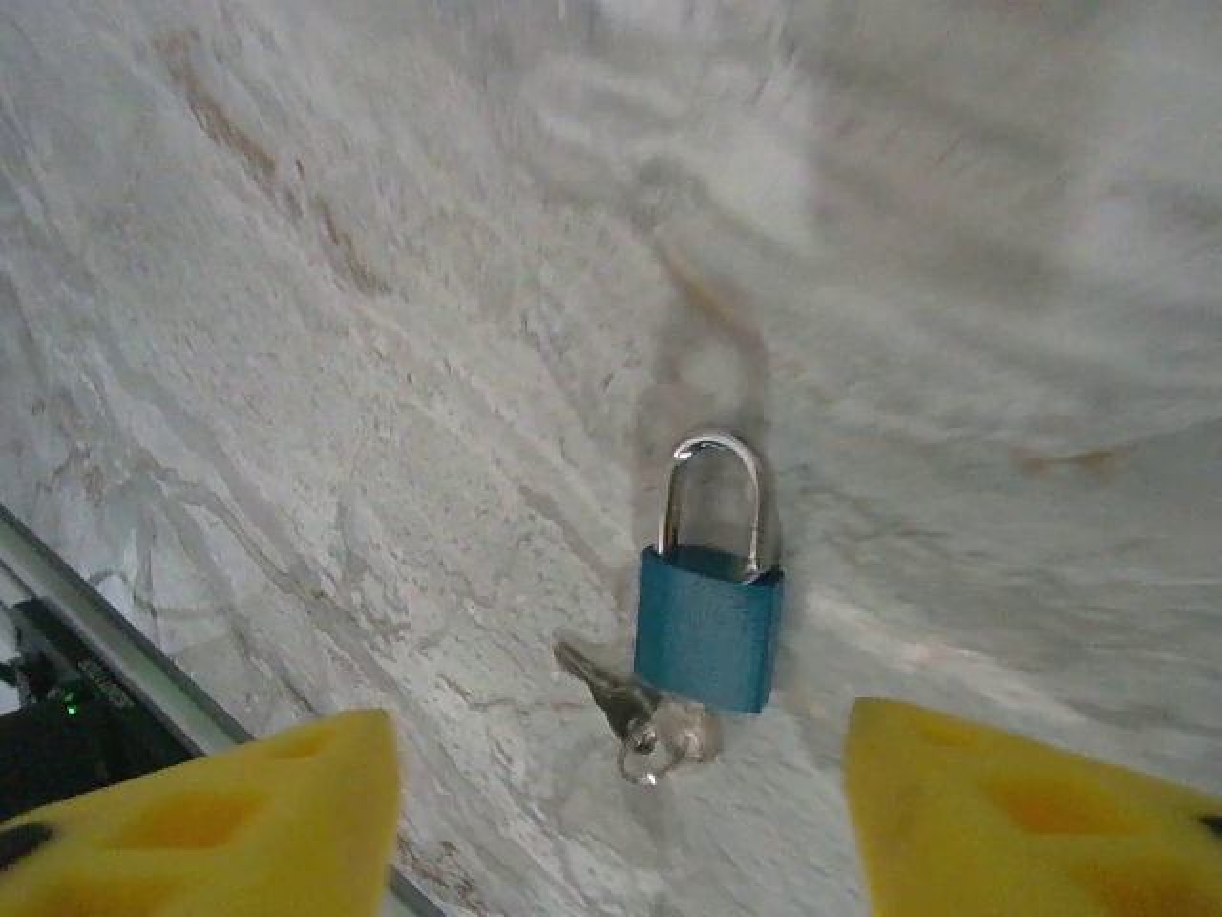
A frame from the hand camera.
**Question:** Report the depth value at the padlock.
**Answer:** Approx. 12.7 cm.

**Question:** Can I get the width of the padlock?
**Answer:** Approx. 2.4 cm.

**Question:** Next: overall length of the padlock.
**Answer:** Approx. 4.7 cm.

